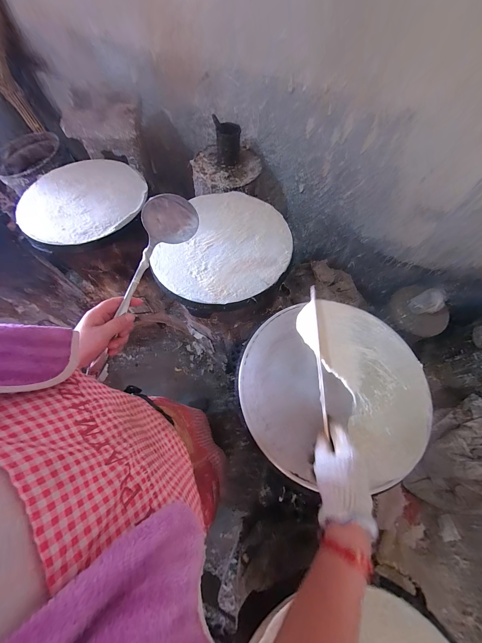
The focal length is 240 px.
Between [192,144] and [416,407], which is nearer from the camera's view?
[416,407]

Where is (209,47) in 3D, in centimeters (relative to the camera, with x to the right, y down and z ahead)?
(-11.6, -101.0, 88.8)

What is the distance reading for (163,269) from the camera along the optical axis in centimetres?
63.0

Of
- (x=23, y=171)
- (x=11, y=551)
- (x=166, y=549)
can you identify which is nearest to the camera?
(x=11, y=551)

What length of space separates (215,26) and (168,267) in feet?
2.951

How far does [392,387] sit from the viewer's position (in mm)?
493

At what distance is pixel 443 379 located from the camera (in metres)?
1.254

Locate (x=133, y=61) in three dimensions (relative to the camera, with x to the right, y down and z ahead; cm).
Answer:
(-41.0, -99.5, 92.1)

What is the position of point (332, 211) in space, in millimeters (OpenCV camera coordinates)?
(426, -510, 1115)

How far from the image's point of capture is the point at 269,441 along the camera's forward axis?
46.4 cm

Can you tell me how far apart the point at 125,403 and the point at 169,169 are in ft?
4.301

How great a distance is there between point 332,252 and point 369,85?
0.698m

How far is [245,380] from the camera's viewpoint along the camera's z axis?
51.5cm

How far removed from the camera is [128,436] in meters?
0.261

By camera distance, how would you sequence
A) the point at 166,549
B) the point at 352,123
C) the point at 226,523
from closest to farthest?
the point at 166,549, the point at 352,123, the point at 226,523

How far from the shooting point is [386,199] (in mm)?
989

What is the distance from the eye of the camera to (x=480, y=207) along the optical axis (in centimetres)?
88.7

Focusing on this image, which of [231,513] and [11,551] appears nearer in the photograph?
[11,551]

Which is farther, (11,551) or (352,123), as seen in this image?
(352,123)

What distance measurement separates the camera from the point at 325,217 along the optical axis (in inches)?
45.47

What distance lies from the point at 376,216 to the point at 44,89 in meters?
2.037

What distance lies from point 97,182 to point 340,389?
0.958 meters

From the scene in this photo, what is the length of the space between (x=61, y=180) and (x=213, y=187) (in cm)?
51.1
